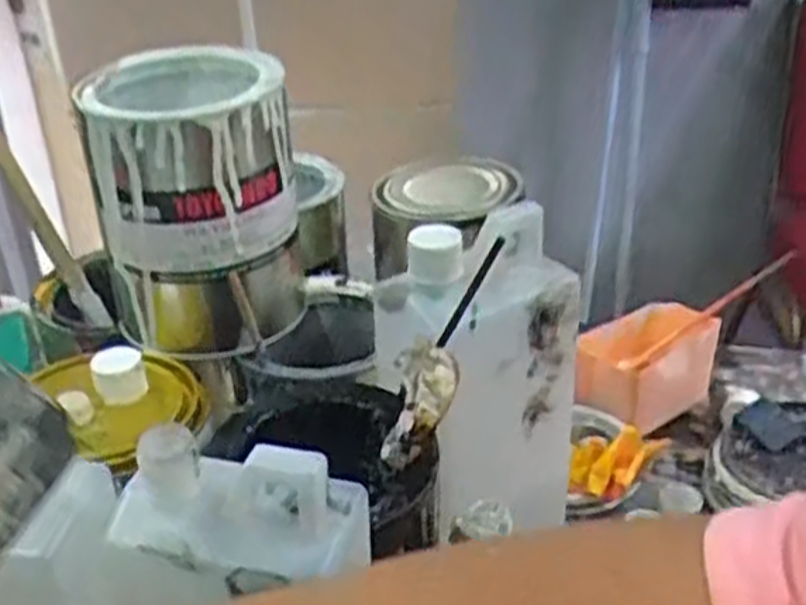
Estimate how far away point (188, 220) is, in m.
0.511
